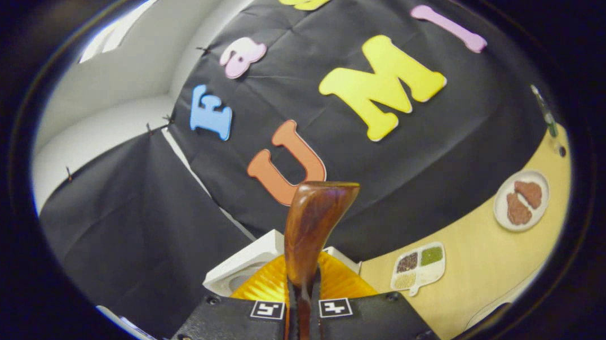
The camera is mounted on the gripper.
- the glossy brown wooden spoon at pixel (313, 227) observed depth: 3.1 in
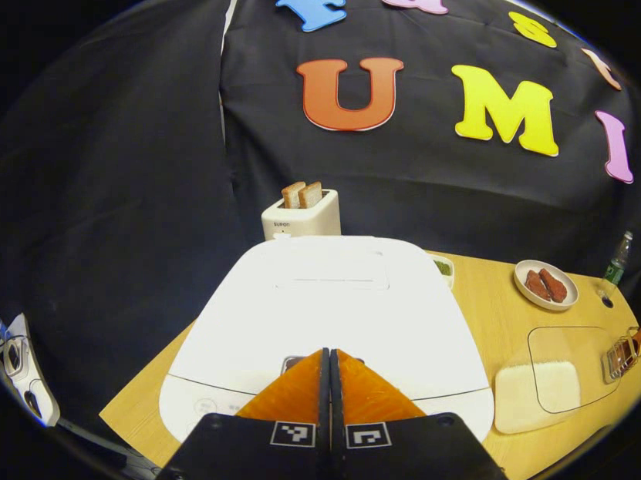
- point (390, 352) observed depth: 5.9 in
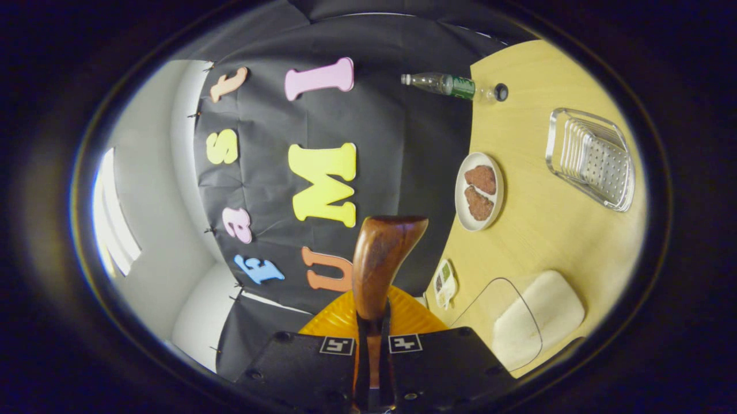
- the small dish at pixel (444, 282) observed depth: 23.7 in
